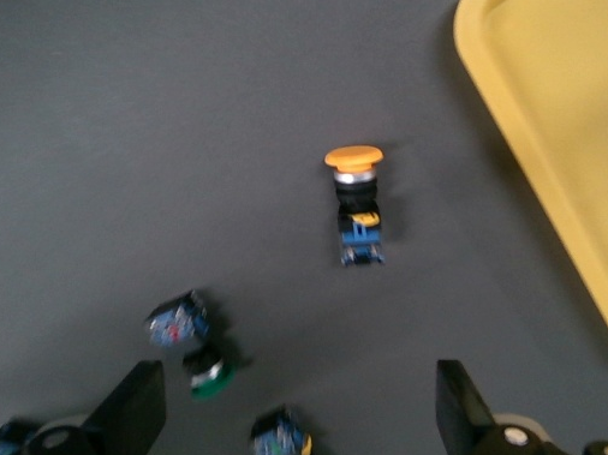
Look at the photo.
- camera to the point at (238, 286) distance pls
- 37.2 cm
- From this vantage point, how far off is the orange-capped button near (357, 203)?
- 30.9 cm
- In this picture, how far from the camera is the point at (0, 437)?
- 42.3 cm
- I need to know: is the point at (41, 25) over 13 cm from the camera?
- Yes
